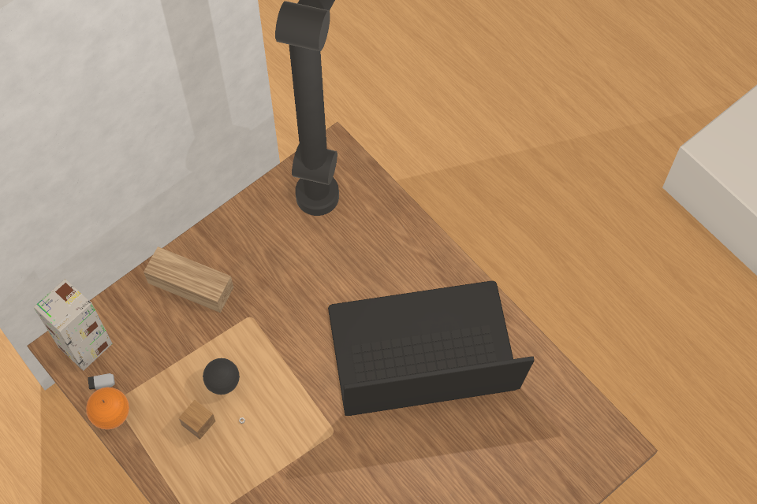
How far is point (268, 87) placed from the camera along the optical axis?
112.80 inches

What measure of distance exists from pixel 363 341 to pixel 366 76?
1.391 meters

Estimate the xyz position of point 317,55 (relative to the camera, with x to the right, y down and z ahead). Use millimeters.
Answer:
(-99, -317, 2057)

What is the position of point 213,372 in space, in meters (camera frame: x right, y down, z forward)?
(-0.298, 0.217, 2.305)

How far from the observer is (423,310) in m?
2.416

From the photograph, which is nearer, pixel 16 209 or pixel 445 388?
pixel 445 388

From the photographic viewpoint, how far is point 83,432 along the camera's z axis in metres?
3.162

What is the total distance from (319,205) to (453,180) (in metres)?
1.040

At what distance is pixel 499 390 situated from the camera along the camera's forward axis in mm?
2335

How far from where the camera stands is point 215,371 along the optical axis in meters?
2.305

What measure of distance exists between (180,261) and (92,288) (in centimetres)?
65.0

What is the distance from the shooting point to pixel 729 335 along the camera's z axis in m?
3.279

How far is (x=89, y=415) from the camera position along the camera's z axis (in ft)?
7.487

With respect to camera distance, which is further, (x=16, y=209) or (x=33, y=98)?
(x=16, y=209)

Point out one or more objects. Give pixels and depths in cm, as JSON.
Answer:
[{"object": "ball", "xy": [221, 376], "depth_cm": 230.2}, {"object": "block", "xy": [188, 279], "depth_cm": 239.7}]

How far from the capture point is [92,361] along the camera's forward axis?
237.8cm

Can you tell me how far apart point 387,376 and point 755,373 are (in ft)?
4.223

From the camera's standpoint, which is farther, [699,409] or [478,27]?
[478,27]
